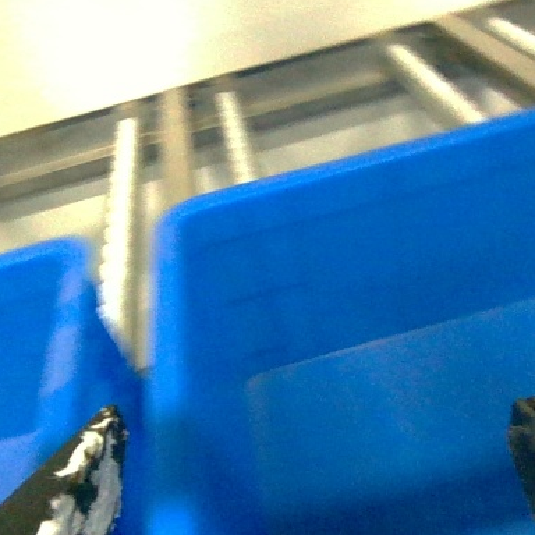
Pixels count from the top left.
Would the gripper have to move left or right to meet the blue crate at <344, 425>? right
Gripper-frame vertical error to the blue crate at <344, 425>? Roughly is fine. down 8in
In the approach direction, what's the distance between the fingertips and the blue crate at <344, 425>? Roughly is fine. approximately 8in
